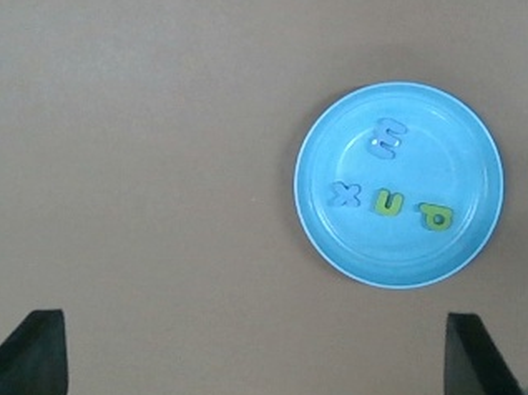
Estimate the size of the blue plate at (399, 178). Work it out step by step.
Physical size ~ 20.0 cm
Opposite edges: (294, 185), (502, 185)
Apparent size = 502 - 294 = 208 px
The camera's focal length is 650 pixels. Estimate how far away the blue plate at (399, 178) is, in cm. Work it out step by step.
Distance from the camera = focal length * physical size / apparent size = 650 * 20.0 / 208 = 62.5 cm
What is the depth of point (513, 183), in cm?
64.0
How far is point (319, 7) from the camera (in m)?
0.646
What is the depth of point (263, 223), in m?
0.651
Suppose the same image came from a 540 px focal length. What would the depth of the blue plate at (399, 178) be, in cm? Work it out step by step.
Distance from the camera = focal length * physical size / apparent size = 540 * 20.0 / 208 = 51.9 cm
